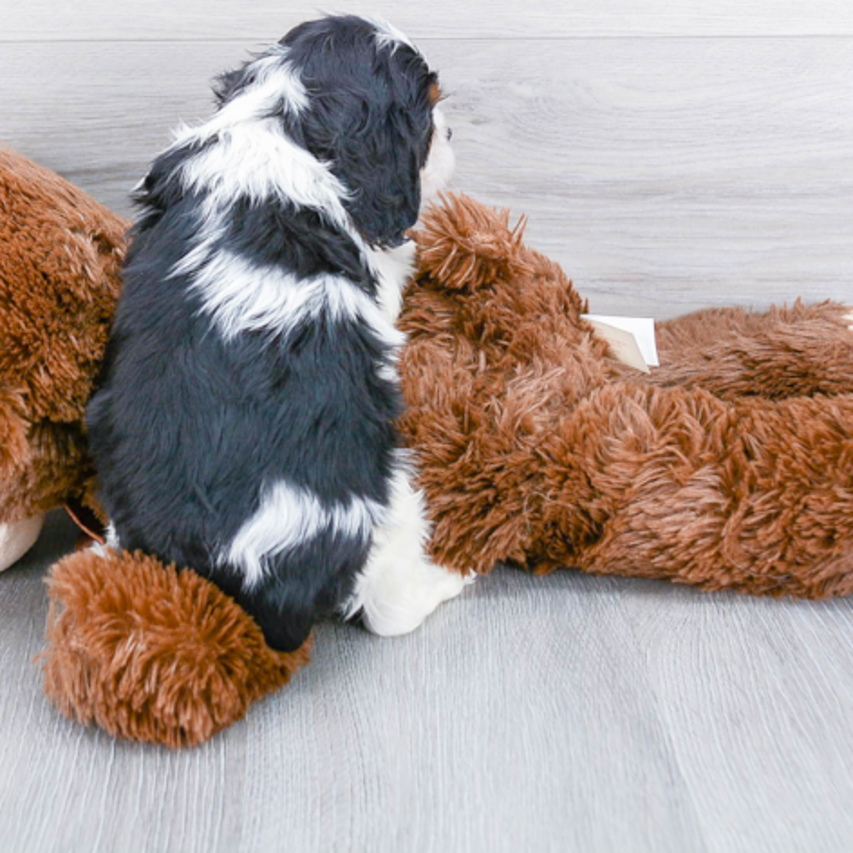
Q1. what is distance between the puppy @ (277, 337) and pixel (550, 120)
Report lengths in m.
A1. 0.233m

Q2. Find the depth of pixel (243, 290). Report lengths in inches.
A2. 22.8in

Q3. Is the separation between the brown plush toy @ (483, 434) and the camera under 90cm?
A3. yes

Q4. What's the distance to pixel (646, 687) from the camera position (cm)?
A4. 59.2cm

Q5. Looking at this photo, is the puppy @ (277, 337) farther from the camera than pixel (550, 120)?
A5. no

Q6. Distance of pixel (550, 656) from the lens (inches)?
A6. 24.0in

